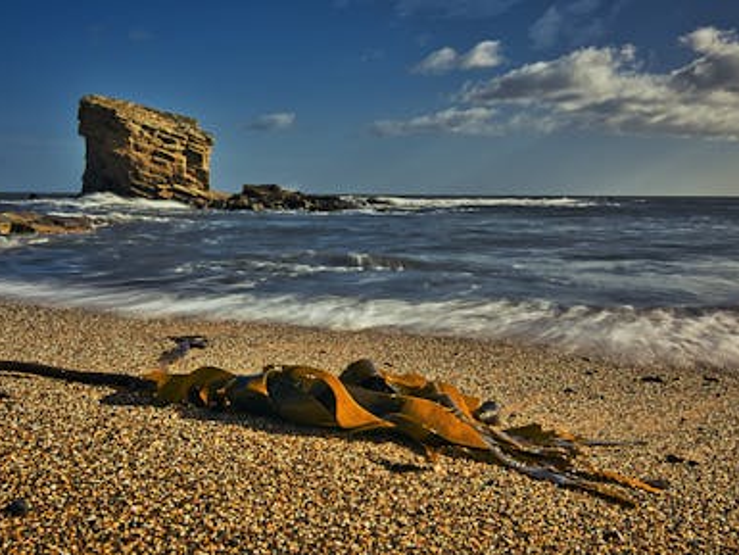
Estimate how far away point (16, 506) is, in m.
1.847
